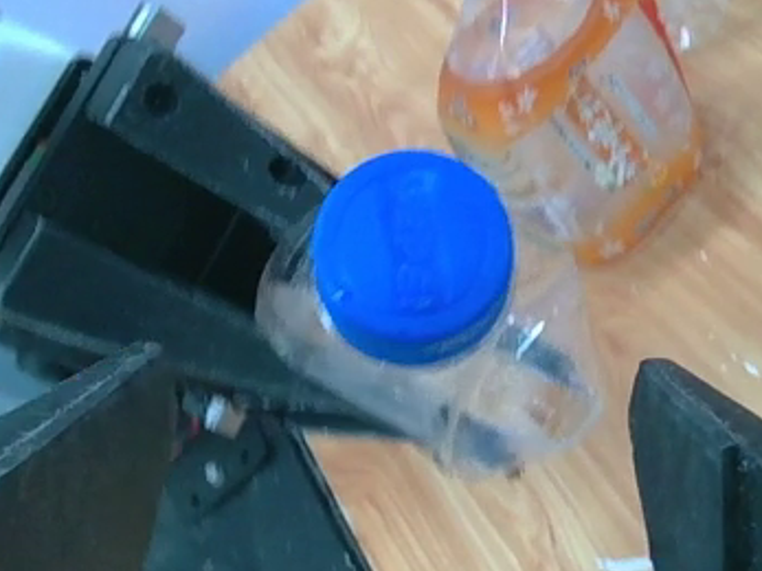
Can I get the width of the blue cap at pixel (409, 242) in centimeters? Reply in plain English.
Around 2.9 cm, I'd say.

